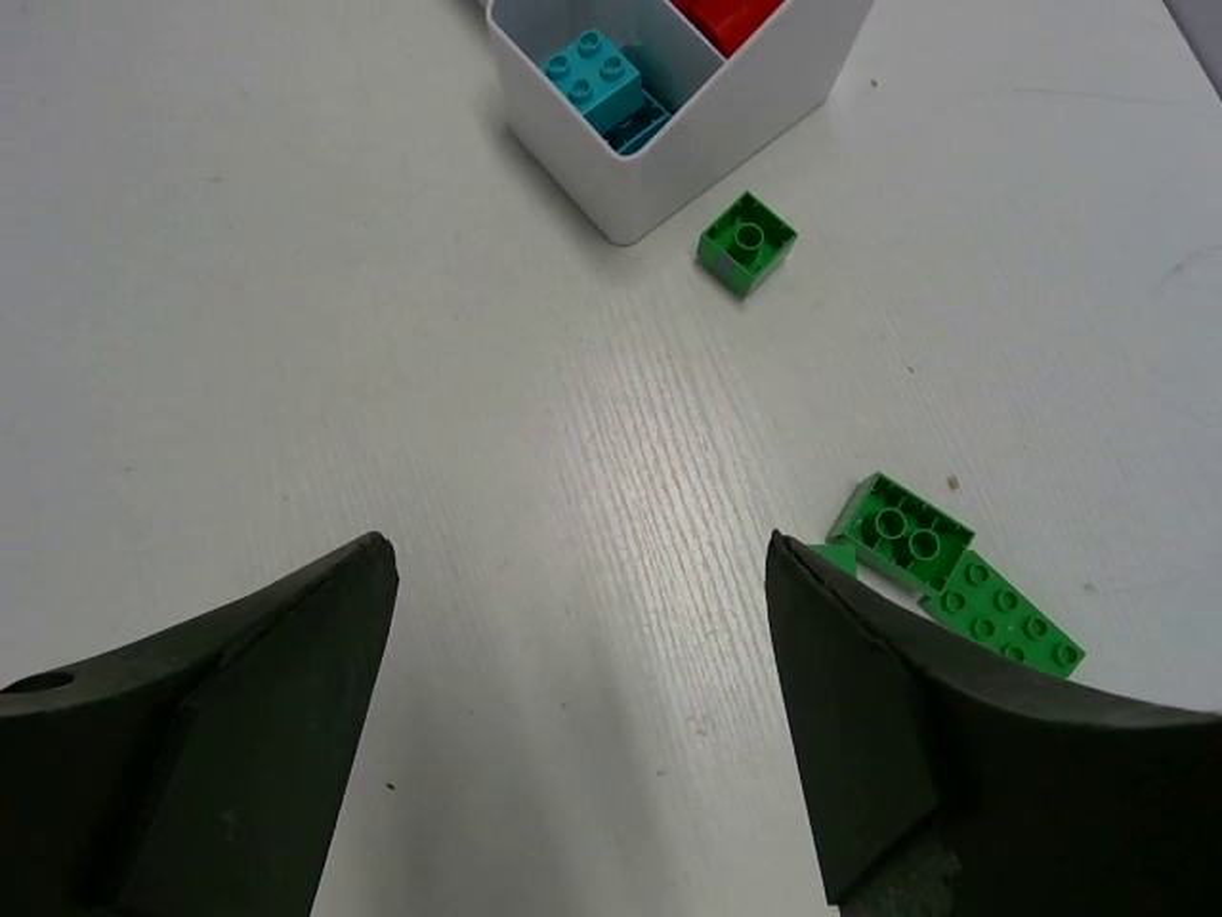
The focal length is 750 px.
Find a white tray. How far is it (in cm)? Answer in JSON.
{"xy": [736, 104], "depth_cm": 30.4}
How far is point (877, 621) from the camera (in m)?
0.099
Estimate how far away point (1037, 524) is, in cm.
33.4
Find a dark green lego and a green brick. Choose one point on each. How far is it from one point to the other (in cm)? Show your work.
Dark green lego: at (905, 539), depth ≈ 31.0 cm
Green brick: at (745, 247), depth ≈ 33.4 cm
Difference in the image plane ≈ 14.3 cm
Depth difference = 33.4 - 31.0 = 2.4 cm
Distance = √(difference in the image plane² + depth difference²) = √(14.3² + 2.4²) = 14.5 cm
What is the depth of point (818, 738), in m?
0.115
